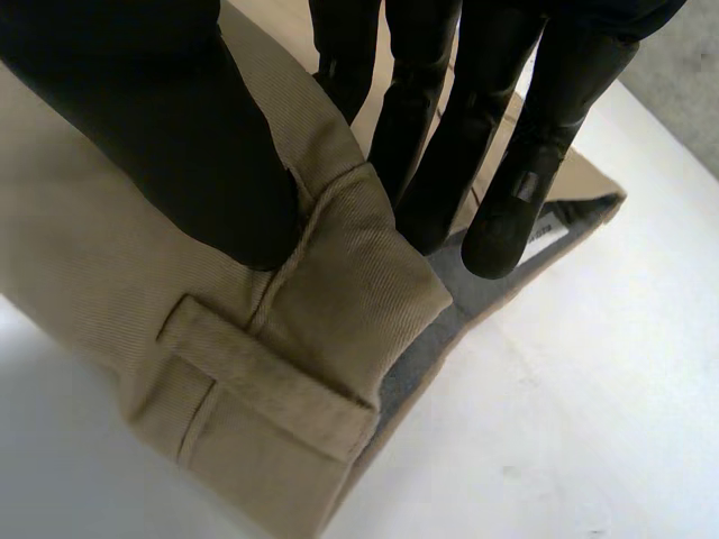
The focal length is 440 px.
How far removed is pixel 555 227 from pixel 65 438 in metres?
0.27

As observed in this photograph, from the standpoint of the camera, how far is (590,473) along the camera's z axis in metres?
0.19

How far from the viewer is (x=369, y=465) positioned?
0.465 feet

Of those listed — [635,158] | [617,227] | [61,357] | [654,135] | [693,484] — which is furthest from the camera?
[654,135]

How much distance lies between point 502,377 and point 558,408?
0.03m

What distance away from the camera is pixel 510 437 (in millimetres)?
177

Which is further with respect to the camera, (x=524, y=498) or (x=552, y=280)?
(x=552, y=280)

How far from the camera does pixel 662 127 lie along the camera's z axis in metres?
0.57

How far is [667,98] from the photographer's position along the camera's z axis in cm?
56.7

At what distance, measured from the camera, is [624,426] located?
21.3 cm

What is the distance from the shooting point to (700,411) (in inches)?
9.88

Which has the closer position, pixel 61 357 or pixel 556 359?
pixel 61 357

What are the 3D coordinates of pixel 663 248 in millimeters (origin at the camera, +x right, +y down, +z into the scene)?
(245, -14, 349)

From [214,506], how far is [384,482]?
5.5 centimetres

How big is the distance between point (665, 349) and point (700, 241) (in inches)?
7.60

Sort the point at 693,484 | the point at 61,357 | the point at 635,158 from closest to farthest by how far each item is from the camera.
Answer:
the point at 61,357 < the point at 693,484 < the point at 635,158

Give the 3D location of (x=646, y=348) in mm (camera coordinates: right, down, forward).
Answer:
(172, 49, 260)

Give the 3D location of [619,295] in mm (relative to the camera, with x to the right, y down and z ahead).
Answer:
(166, 19, 277)

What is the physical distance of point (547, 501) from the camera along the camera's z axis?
0.17 metres

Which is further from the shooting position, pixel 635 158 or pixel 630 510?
pixel 635 158

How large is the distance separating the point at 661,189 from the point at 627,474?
0.33 m

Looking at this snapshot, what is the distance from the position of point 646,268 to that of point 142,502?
0.34 metres

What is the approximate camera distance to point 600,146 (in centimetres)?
40.4
